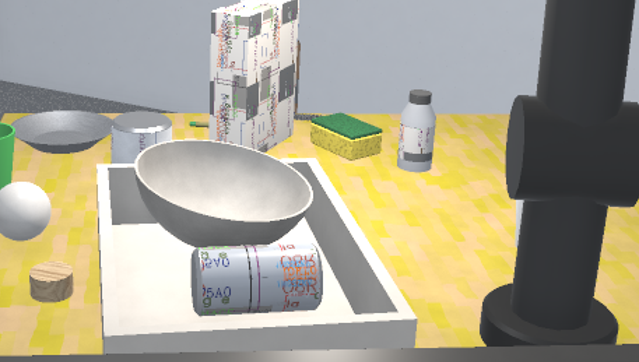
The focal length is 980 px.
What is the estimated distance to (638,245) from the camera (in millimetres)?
1184

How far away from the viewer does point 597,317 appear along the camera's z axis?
3.093ft

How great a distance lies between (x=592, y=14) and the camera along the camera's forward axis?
2.706 feet

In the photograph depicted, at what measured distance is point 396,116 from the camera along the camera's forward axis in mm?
1589

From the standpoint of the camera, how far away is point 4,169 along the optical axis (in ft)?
3.766

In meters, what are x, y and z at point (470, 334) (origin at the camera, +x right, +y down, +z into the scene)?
(0.144, 0.147, 0.968)

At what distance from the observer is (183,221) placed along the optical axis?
37.38 inches

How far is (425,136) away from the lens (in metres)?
1.345

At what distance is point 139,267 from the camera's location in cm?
104.3

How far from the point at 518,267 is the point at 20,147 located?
75.9 centimetres

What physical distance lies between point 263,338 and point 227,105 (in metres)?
0.569

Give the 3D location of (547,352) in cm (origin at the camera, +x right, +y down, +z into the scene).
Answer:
(13.5, 10.2, 60.3)

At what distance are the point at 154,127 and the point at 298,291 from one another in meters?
0.313

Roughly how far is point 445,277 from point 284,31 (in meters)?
0.472
